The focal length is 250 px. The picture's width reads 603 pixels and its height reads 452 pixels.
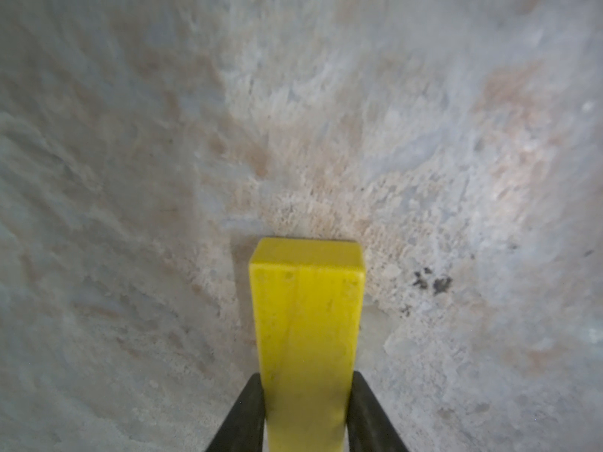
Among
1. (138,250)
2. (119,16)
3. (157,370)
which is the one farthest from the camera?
(157,370)

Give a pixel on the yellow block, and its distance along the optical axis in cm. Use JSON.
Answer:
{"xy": [307, 313], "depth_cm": 6.8}

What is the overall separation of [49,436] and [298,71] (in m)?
0.210

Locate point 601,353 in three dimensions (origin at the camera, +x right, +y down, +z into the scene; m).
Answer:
(0.093, 0.037, 0.074)

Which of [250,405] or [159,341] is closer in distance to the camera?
[250,405]

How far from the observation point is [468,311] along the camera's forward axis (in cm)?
7.4

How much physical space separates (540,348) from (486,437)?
0.153 feet

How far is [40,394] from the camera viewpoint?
0.120m

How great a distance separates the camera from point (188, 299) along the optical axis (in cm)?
8.5

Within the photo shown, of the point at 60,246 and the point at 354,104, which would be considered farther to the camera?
the point at 60,246

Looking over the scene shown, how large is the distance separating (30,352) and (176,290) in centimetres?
8.3

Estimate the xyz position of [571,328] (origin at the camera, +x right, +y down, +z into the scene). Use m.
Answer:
(0.081, 0.029, 0.072)

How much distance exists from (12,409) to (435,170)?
8.51 inches

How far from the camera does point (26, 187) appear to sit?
2.99 inches

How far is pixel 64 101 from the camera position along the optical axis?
0.065 m

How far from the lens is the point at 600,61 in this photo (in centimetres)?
4.8

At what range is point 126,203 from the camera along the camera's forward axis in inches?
2.91

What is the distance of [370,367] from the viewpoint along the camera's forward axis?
0.286 ft
